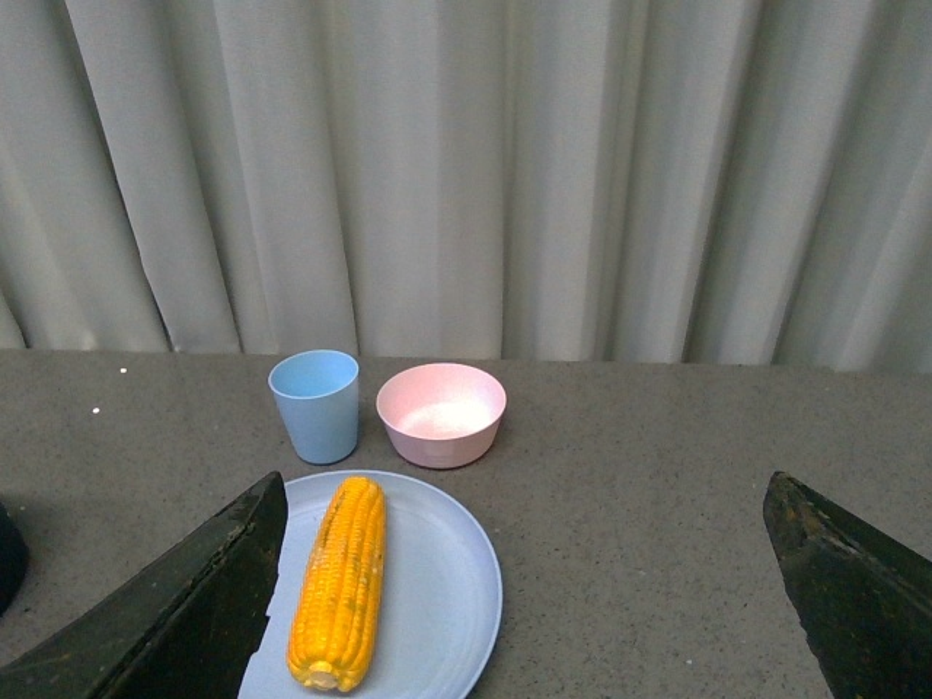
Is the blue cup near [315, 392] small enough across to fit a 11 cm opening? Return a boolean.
True
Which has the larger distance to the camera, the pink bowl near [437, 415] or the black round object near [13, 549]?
pink bowl
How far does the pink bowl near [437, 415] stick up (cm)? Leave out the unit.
4.4
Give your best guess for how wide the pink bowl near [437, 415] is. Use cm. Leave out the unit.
11.3
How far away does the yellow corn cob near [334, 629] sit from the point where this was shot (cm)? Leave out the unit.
32.7
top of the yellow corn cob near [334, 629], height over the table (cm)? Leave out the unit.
5.5
